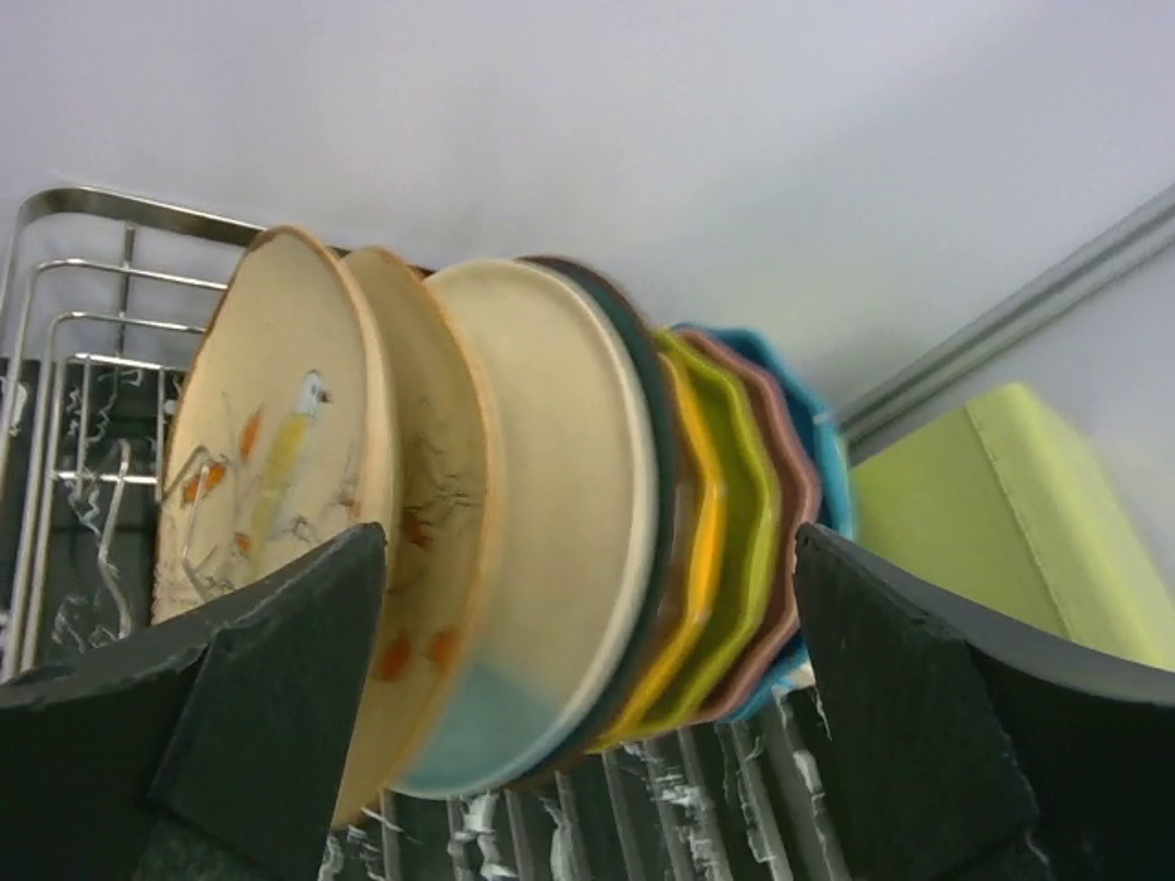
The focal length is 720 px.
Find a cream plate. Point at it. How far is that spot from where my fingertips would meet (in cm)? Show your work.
Where the fingertips would meet: pixel (586, 542), depth ≈ 14.9 cm
Cream plate: pixel (577, 435), depth ≈ 23.8 cm
Forward = object depth − fingertip depth = 23.8 − 14.9 = 8.9 cm
Right of the fingertips ≈ -0.4 cm
Down from the fingertips ≈ -2.3 cm
Total distance = √(forward² + right² + down²) = √(8.9² + (-0.4)² + (-2.3)²) = 9.2 cm
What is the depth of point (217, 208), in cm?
29.9
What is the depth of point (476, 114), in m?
0.294
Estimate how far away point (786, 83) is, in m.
0.324
